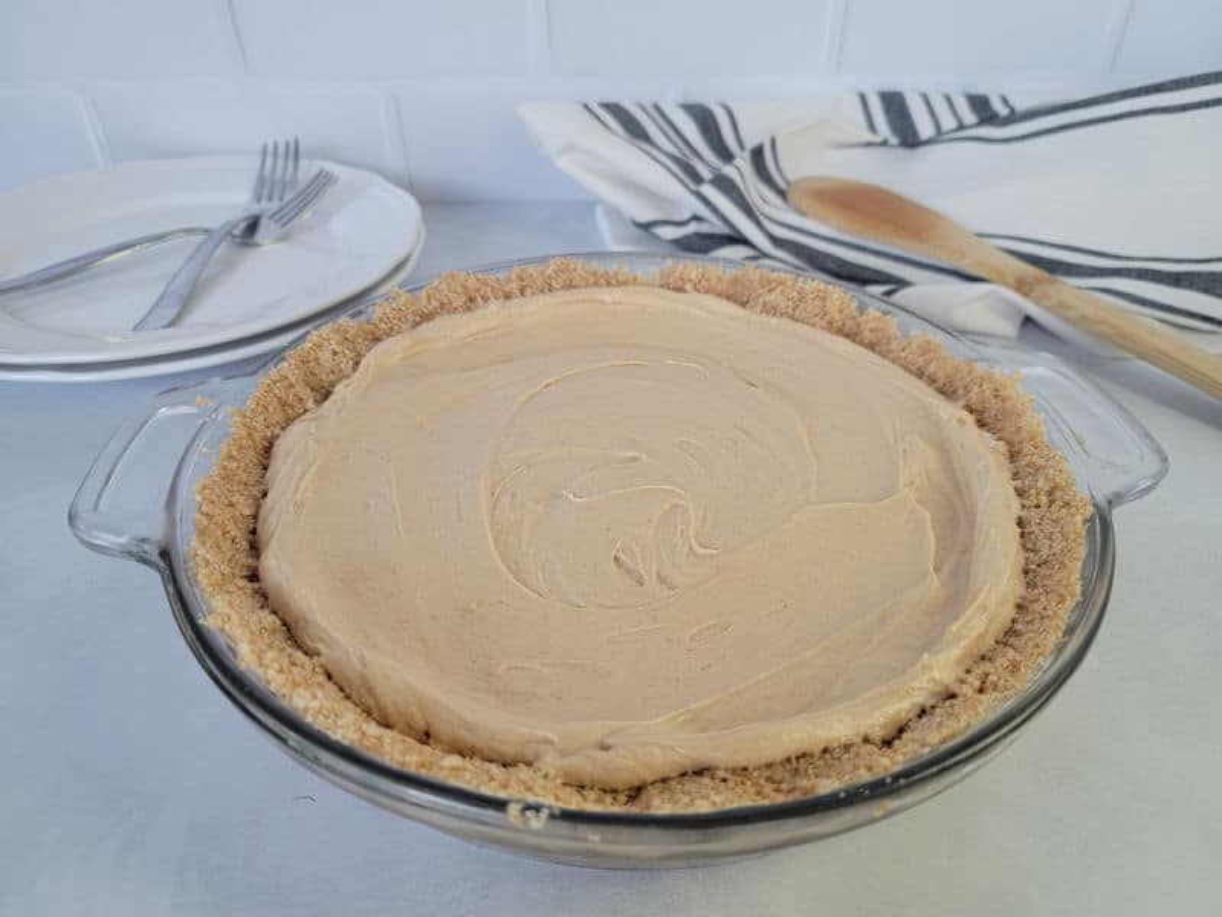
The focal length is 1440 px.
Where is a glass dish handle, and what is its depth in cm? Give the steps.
Position in the image: (1085, 424)
Endpoints: (973, 338), (1152, 489)
Size in the image = √((1152 - 973)² + (489 - 338)²) = 234 px
Actual size ≈ 6.6 cm
Depth = focal length × actual size / size in the image = 1440 × 6.6 / 234 = 40.6 cm
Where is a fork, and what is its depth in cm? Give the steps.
Position in the image: (206, 249)
Endpoints: (144, 330), (300, 144)
Size in the image = √((300 - 144)² + (330 - 144)²) = 243 px
Actual size ≈ 9.4 cm
Depth = focal length × actual size / size in the image = 1440 × 9.4 / 243 = 55.7 cm
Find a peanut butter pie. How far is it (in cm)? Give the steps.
Position in the image: (640, 535)
Endpoints: (200, 523), (1080, 547)
Size in the image = √((1080 - 200)² + (547 - 523)²) = 880 px
Actual size ≈ 23.1 cm
Depth = focal length × actual size / size in the image = 1440 × 23.1 / 880 = 37.8 cm
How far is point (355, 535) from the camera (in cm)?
38.1
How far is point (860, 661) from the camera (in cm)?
34.7
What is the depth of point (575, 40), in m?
0.57
